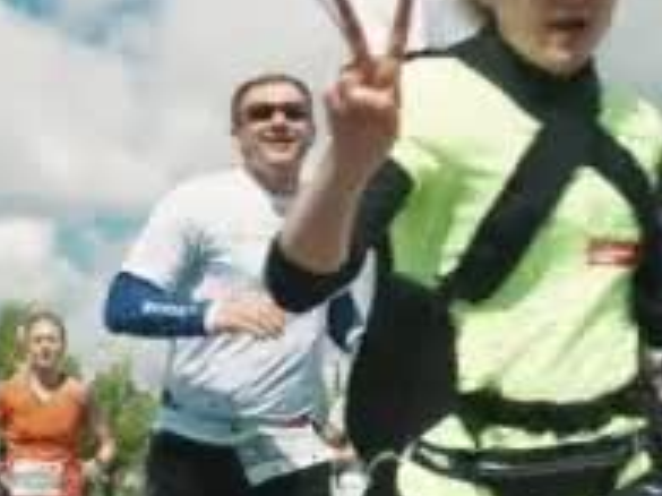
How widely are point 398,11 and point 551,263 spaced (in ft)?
1.90

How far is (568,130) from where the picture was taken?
279 centimetres

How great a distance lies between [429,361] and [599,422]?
273mm

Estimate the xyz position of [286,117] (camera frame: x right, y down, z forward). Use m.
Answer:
(-0.12, -0.36, 5.07)

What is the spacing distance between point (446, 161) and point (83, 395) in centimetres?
682

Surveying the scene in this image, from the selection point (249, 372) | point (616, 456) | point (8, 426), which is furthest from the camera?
point (8, 426)

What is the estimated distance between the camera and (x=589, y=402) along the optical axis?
2.73 meters

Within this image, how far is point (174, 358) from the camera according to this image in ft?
17.1

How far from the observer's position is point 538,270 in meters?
2.72

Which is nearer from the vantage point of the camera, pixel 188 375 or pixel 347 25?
pixel 347 25

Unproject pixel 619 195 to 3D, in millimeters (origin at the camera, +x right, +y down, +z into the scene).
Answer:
(446, -81, 2816)

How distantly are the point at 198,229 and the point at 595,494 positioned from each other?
8.22 feet

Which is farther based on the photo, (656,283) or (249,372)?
(249,372)

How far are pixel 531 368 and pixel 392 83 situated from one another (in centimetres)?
57

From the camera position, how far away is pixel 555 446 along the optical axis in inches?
106

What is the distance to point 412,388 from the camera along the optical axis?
2801 millimetres

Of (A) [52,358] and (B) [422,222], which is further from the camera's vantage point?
(A) [52,358]

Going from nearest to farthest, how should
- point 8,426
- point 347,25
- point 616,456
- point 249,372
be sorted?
1. point 347,25
2. point 616,456
3. point 249,372
4. point 8,426

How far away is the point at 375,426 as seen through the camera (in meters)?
2.86

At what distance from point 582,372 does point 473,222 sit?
0.91 feet

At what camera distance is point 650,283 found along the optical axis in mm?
2914

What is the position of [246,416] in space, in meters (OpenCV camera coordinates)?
(-0.23, 0.46, 5.01)

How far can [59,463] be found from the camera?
353 inches
